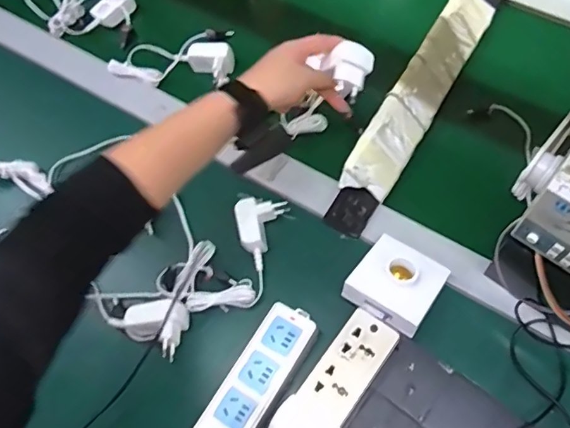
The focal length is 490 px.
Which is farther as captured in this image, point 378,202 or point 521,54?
point 521,54

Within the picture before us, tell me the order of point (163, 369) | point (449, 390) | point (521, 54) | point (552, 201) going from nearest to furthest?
1. point (552, 201)
2. point (449, 390)
3. point (163, 369)
4. point (521, 54)

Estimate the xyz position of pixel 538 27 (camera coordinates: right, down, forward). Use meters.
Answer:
(0.373, -0.274, 0.694)

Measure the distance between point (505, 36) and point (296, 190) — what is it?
400 mm

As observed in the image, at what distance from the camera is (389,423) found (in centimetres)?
46.7

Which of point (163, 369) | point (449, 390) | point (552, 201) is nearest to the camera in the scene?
point (552, 201)

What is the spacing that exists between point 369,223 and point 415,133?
0.450 ft

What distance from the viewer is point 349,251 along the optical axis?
0.573 m

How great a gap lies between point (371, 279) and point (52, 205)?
30.5 centimetres

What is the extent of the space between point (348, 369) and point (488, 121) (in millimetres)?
388

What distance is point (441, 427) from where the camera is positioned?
1.501ft

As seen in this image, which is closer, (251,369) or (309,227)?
(251,369)

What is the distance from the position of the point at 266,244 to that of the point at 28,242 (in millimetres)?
249

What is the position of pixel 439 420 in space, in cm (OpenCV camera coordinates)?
(15.1, 20.2, 46.1)

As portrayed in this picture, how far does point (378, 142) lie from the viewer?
59.5 centimetres

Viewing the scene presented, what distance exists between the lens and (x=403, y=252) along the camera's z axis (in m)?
0.538

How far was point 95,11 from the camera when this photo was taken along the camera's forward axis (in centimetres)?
79.0

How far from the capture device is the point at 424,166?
0.610 m

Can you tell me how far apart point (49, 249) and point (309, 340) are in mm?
254

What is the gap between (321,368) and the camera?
46.9 centimetres

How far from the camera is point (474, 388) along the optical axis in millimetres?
465

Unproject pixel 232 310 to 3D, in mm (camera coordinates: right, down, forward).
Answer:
(-58, 109, 557)

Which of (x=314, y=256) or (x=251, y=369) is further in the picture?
(x=314, y=256)
